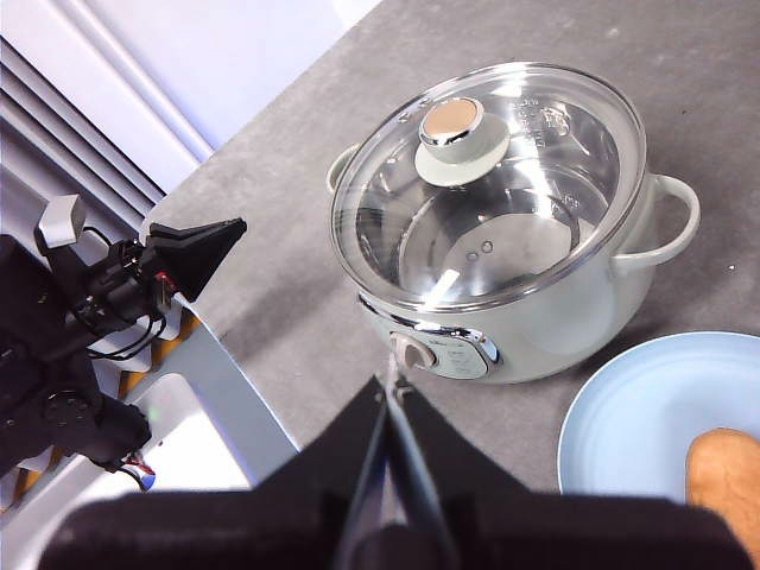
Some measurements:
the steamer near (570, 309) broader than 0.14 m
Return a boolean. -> True
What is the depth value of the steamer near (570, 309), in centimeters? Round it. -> 36 cm.
